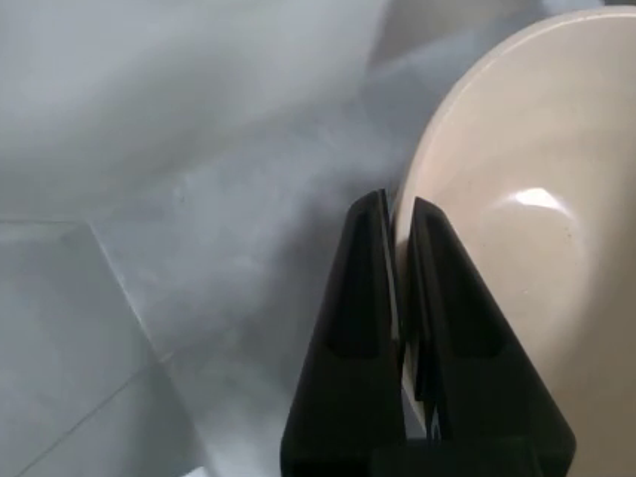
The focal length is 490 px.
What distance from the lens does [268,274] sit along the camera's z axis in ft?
2.422

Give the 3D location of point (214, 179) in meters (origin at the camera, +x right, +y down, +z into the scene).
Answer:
(-0.148, -0.086, 0.722)

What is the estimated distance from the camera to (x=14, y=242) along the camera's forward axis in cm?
54.5

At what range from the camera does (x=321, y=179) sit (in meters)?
0.738

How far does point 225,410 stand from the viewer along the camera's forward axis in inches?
29.56

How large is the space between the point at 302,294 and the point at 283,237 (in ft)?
0.304

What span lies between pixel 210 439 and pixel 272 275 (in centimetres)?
26.6

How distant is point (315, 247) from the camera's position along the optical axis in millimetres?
743

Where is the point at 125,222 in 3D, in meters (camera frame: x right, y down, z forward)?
(-0.269, -0.023, 0.712)

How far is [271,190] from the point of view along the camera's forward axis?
2.399 ft

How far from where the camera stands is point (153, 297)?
0.724 metres

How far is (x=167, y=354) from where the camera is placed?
732 mm

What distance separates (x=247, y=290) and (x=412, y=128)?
0.353 metres

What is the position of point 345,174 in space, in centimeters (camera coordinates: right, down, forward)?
(4.3, -9.7, 74.1)

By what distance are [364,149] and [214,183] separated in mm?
229

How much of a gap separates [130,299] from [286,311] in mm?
222

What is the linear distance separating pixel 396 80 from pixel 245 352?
0.473 meters

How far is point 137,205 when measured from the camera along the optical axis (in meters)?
0.708
